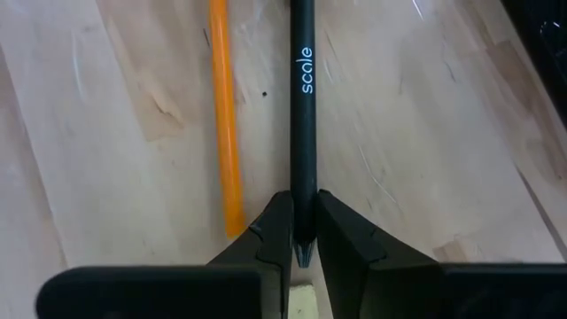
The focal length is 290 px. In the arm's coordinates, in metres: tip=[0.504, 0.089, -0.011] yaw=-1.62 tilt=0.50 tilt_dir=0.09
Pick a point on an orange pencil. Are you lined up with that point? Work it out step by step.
Orange pencil: at (224, 124)
Where the gripper would land: (309, 207)
Gap right in the image: about -0.033 m
Gap up in the image: about 0.031 m
Image right, in the arm's axes = (cos(yaw), sin(yaw)) = (cos(-1.62), sin(-1.62)) = (-0.049, -0.999)
Image up, in the arm's axes = (-sin(yaw), cos(yaw)) = (0.999, -0.049)
Move = gap right * image right + gap up * image up = -0.033 * (-0.049, -0.999) + 0.031 * (0.999, -0.049) = (0.033, 0.031) m
Target = tip + move = (0.504, 0.089) + (0.033, 0.031) = (0.537, 0.120) m
Distance to move = sqrt(0.033^2 + 0.031^2) = 0.045 m
Lined up (within 0.02 m)? 0.045 >= 0.02, so no
